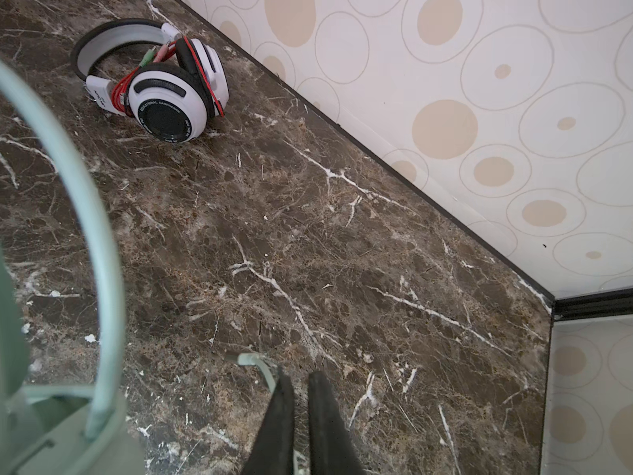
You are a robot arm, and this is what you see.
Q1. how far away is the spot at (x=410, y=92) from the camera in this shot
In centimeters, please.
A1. 45.8

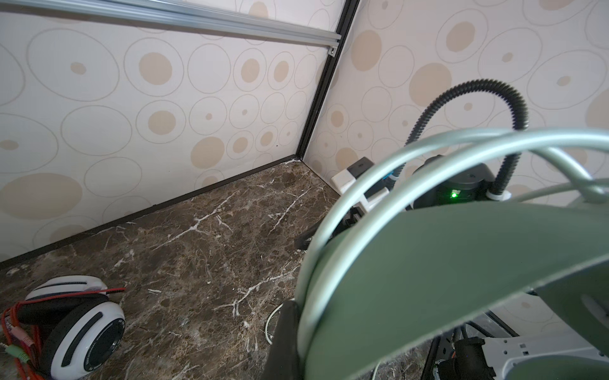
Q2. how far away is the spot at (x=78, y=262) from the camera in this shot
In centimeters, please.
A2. 43.5

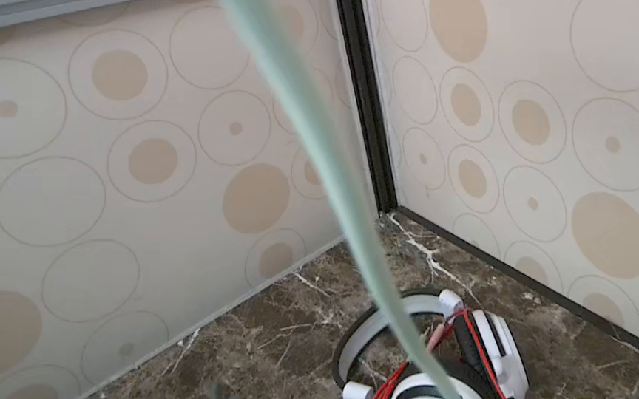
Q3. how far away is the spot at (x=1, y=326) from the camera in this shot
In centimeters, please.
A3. 70.9

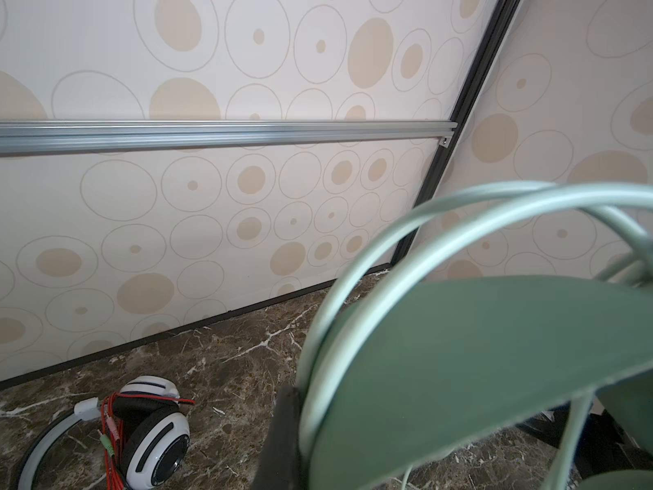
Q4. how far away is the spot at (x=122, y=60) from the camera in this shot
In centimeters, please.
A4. 33.4

